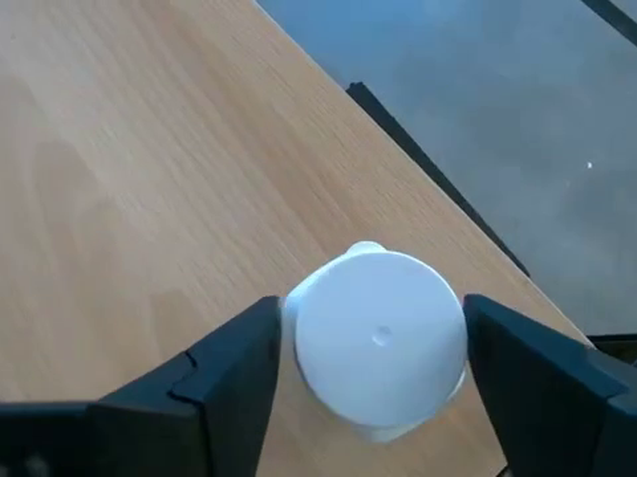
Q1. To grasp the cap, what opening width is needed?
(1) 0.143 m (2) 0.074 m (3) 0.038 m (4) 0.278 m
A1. (3)

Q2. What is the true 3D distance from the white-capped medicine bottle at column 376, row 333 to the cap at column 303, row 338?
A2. 0.016 m

